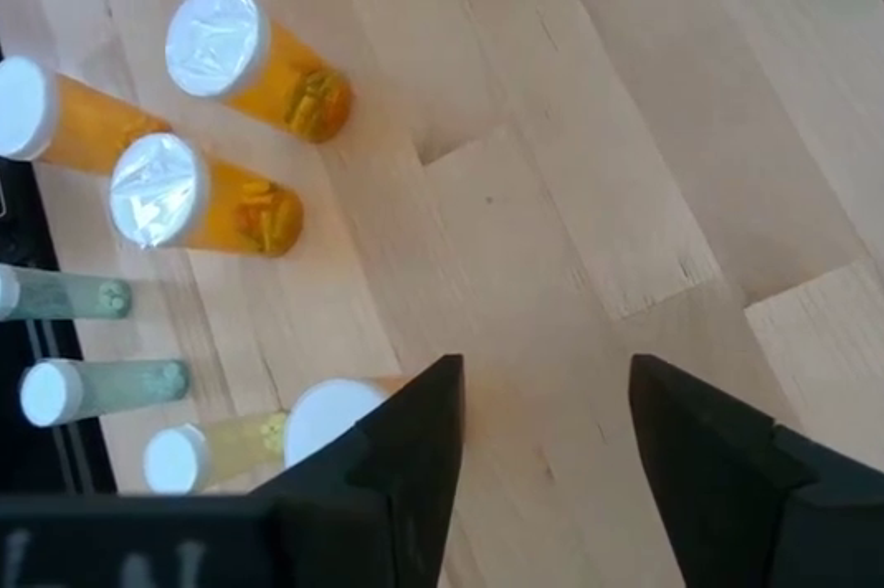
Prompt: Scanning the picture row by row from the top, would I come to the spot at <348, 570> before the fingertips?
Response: no

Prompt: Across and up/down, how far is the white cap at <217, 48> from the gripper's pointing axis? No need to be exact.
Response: 0.12 m to the left; 0.07 m up

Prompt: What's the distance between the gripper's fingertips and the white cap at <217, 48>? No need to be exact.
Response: ~0.18 m

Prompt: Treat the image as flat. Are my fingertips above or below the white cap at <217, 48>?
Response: below

